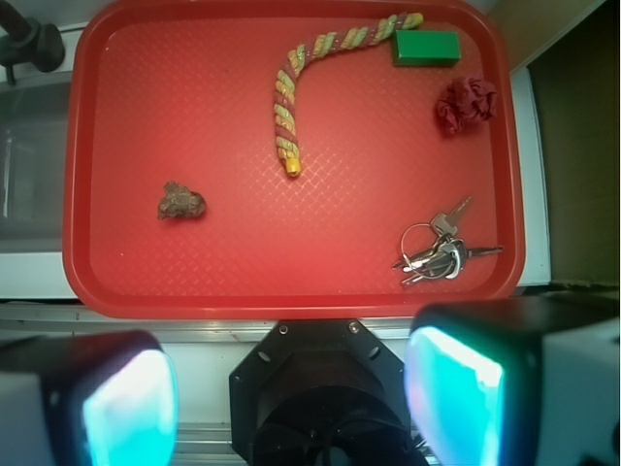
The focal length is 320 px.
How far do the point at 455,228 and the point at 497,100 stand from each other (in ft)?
0.427

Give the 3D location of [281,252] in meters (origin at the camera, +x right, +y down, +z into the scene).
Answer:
(-0.012, 0.014, 0.287)

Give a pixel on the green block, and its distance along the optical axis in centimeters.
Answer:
[425, 48], 28.9 centimeters

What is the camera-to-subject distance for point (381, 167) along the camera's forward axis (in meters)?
0.295

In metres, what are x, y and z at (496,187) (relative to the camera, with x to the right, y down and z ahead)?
(0.190, -0.047, 0.294)

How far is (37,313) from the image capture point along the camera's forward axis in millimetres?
283

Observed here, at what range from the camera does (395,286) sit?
288 mm

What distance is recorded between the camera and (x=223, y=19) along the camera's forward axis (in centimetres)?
29.6

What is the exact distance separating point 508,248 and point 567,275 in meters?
0.064

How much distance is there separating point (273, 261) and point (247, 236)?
0.105ft

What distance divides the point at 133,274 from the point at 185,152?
11.9 centimetres

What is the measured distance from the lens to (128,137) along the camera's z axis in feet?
0.945

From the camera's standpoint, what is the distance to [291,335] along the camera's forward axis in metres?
0.264

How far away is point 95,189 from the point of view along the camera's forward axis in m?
0.285

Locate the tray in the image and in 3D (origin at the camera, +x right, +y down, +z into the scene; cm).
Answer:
(176, 116), at (-10.9, -11.1, 29.0)

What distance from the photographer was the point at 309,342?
0.862 feet
